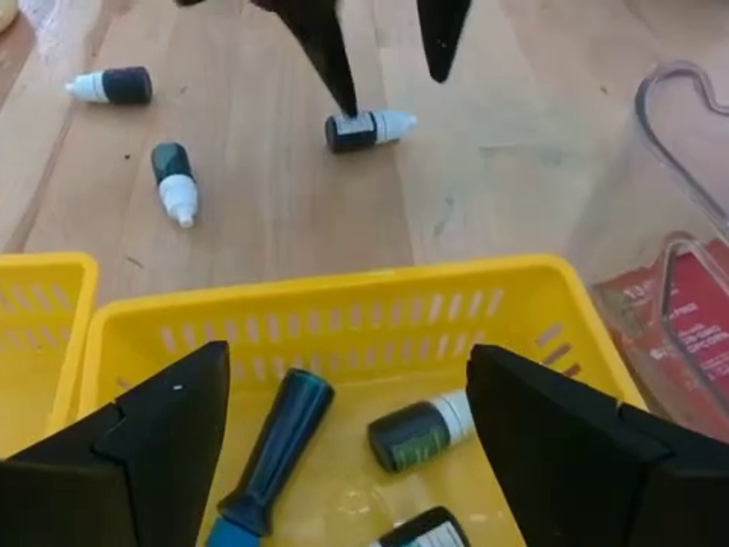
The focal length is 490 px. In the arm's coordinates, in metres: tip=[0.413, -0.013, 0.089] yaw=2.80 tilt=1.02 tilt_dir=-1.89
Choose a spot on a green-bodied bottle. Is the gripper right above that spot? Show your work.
Green-bodied bottle: at (418, 433)
Spot straight below the gripper: (337, 472)
Error right in the image ≈ 0.027 m
Error up in the image ≈ 0.007 m
Image right, in the arm's axes = (cos(yaw), sin(yaw)) = (cos(2.80), sin(2.80)) = (-0.942, 0.335)
Image up, in the arm's axes = (-sin(yaw), cos(yaw)) = (-0.335, -0.942)
Move = error right × image right + error up × image up = 0.027 × (-0.942, 0.335) + 0.007 × (-0.335, -0.942) = (-0.028, 0.002) m
Target = tip + move = (0.413, -0.013) + (-0.028, 0.002) = (0.385, -0.011) m
Length of the move = √((-0.028)² + 0.002²) = 0.028 m
Lined up (within 0.02 m)? 0.028 ≥ 0.02, so no
